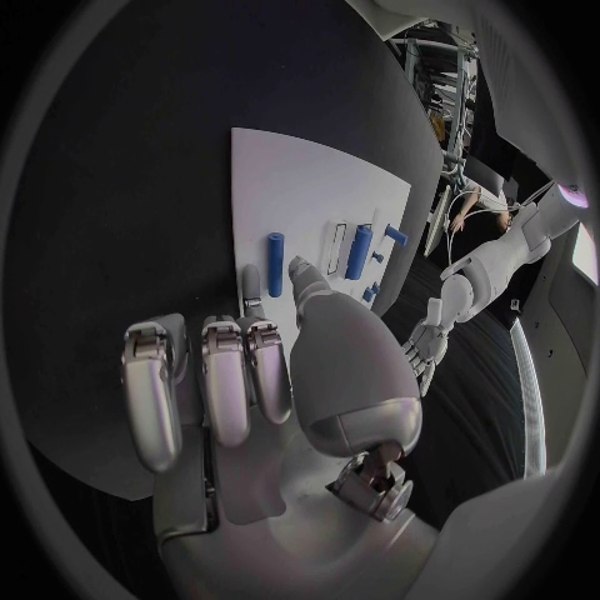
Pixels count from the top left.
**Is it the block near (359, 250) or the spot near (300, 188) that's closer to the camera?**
The spot near (300, 188)

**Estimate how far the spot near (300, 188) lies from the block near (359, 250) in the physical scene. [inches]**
4.3 inches

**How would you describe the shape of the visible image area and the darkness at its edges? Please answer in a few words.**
Circular fisheye view with dark corners

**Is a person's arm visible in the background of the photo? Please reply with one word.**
Yes

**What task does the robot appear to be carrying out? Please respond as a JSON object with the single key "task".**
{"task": "reaching for a blue part on a white surface"}

